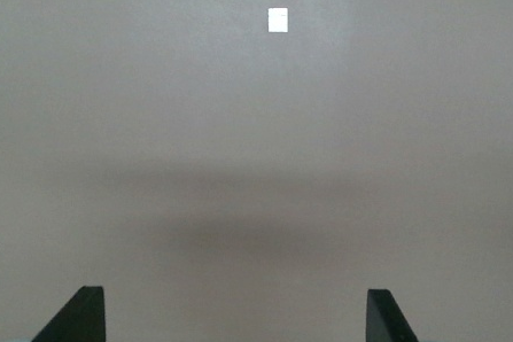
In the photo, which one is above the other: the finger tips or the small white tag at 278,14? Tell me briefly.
In the photo, the small white tag at 278,14 is above the finger tips.
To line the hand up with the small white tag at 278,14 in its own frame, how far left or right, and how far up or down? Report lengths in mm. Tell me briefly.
It's 26 mm right and 171 mm up.
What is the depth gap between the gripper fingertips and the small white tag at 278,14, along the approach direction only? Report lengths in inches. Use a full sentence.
The remaining forward travel before the fingers are even with the small white tag at 278,14 is 16.3 in.
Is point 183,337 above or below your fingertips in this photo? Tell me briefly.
In the photo, point 183,337 is below the fingertips.
